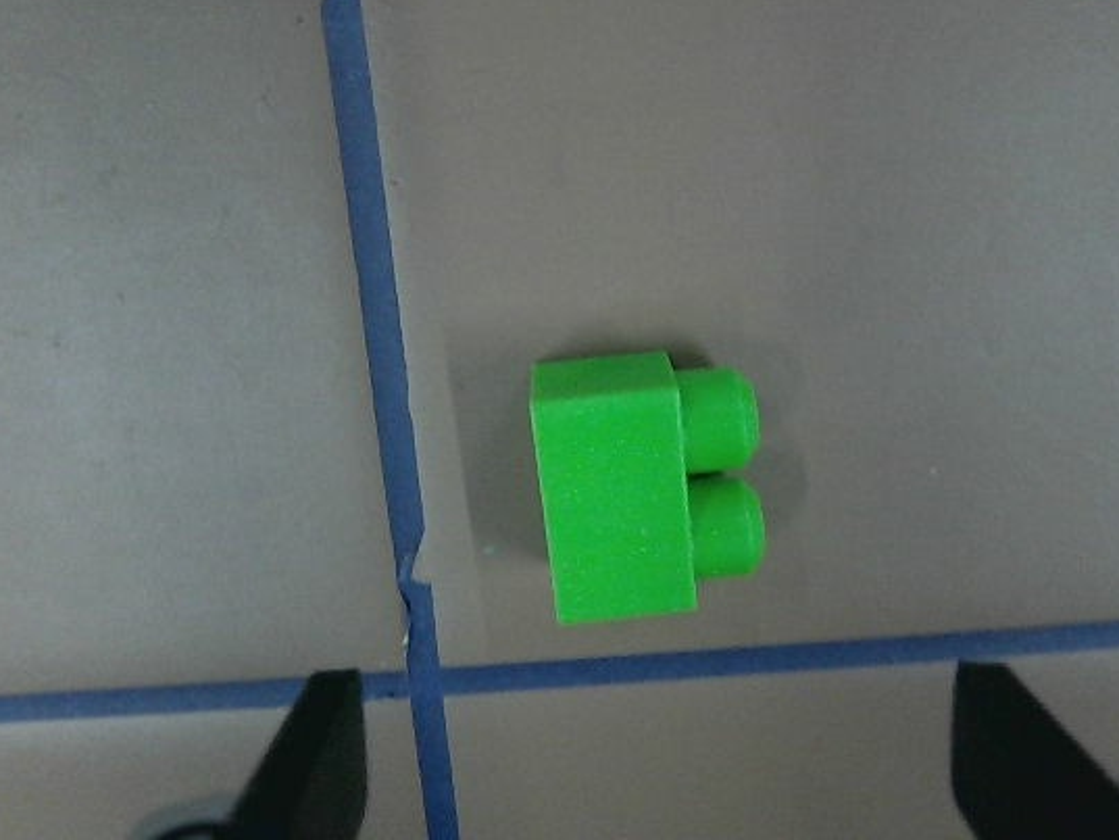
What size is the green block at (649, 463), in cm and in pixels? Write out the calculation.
Actual size ≈ 6.8 cm
Edges: (638, 355), (664, 612)
Size in the image = √((664 − 638)² + (612 − 355)²) = 258 px
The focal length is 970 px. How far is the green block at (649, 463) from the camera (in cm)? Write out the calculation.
Distance from the camera = focal length × actual size / size in the image = 970 × 6.8 / 258 = 25.6 cm
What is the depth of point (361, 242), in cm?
25.8
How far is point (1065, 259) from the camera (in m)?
0.262
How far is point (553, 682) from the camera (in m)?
0.299
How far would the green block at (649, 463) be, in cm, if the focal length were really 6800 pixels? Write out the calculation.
Distance from the camera = focal length × actual size / size in the image = 6800 × 6.8 / 258 = 179.2 cm
